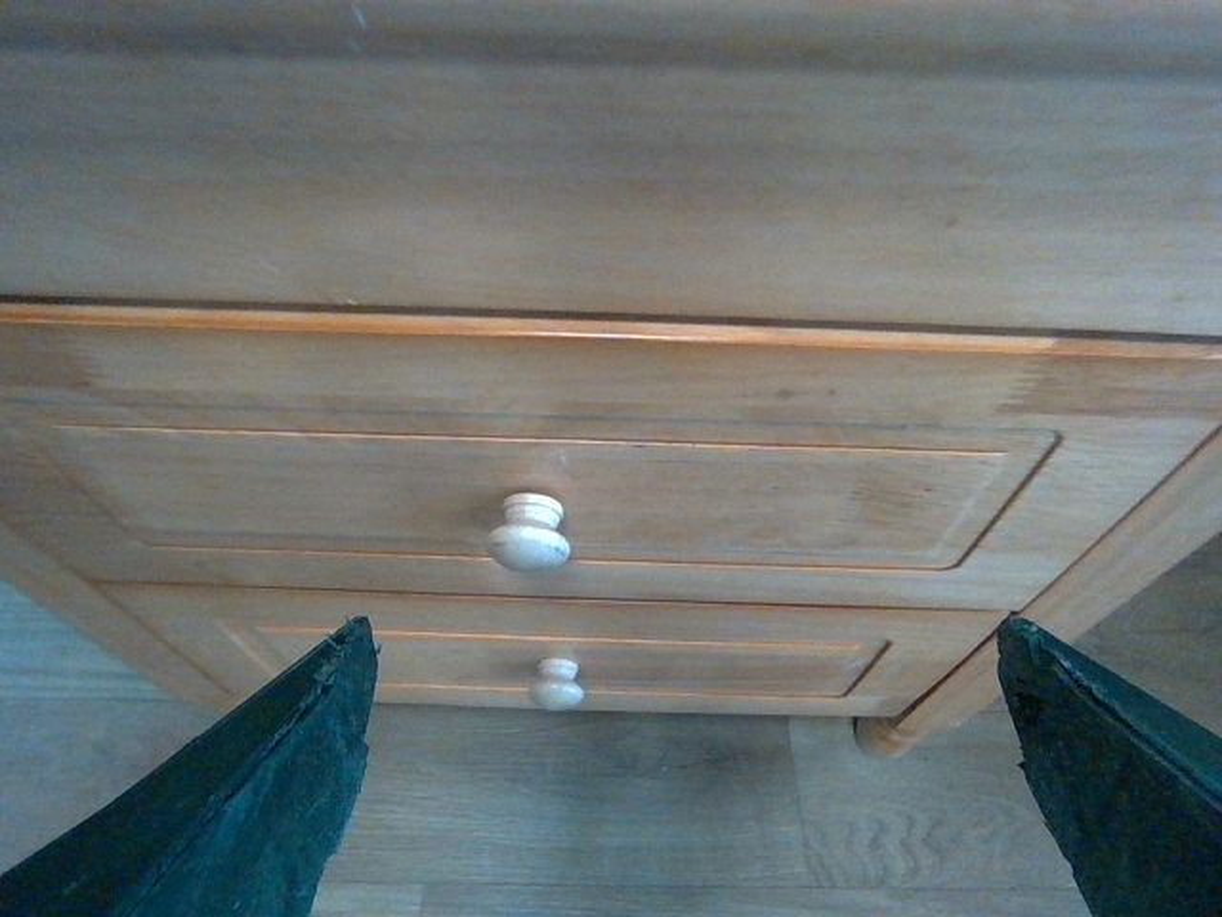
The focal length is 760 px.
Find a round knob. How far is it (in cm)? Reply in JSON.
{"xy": [527, 543], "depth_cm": 21.7}
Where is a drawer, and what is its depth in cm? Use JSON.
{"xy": [451, 648], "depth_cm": 34.6}
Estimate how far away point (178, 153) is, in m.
0.14
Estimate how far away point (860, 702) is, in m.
0.40
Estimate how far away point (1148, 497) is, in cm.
22.6
